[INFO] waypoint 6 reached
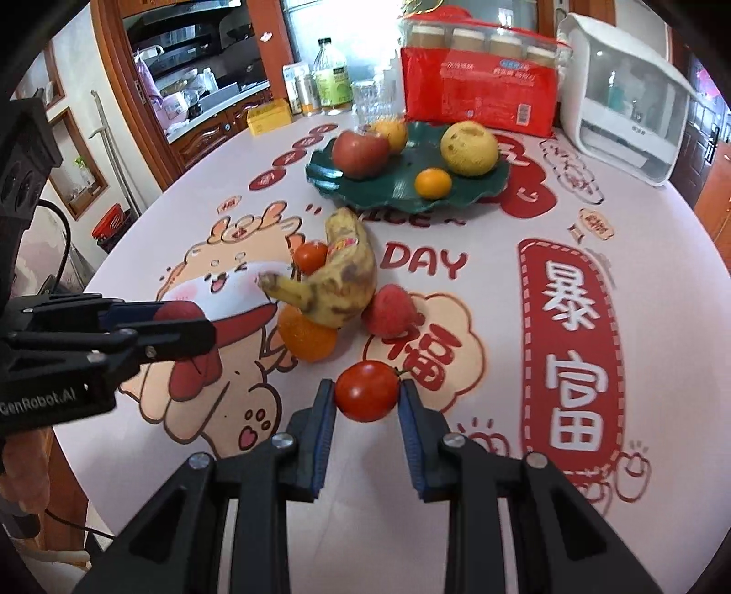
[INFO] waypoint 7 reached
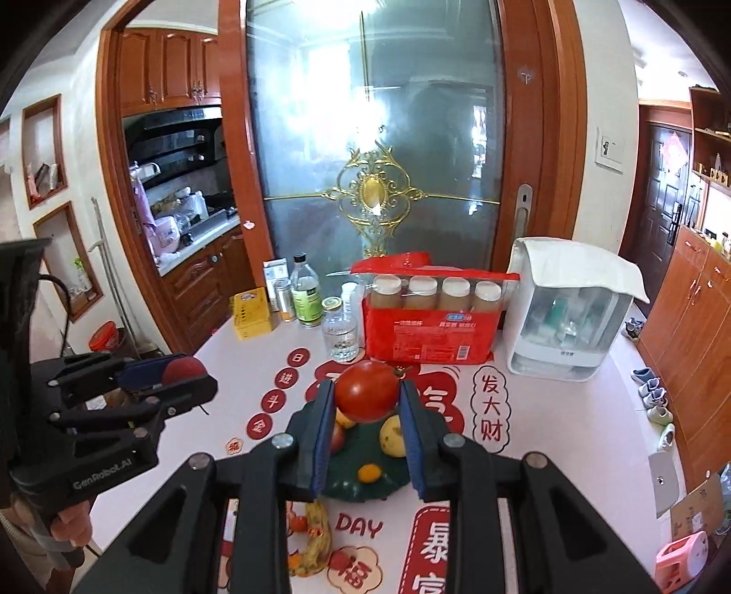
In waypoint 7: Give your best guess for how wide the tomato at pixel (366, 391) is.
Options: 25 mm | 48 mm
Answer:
25 mm
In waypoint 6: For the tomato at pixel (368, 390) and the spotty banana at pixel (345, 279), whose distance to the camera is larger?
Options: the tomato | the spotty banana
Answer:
the spotty banana
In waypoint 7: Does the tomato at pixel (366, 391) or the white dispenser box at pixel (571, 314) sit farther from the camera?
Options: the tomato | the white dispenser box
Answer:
the white dispenser box
